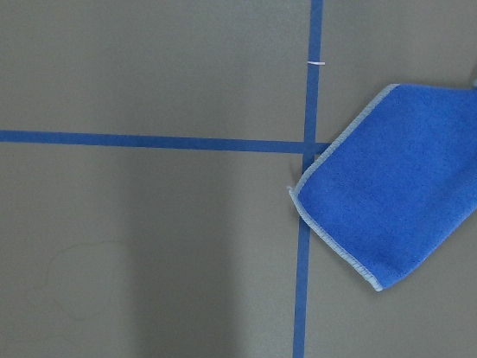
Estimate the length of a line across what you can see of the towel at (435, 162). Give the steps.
Real span ≈ 12.2 cm
Edges: (376, 97), (476, 207)
Span in the image = √((476 - 376)² + (207 - 97)²) = 149 px
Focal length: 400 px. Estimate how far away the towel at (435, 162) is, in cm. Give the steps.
Depth = focal length · real span / span in the image = 400 · 12.2 / 149 = 32.8 cm
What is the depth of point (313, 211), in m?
0.347
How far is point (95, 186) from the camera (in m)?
0.354
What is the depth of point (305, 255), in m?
0.356
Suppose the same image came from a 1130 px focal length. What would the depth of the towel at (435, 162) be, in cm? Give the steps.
Depth = focal length · real span / span in the image = 1130 · 12.2 / 149 = 92.5 cm
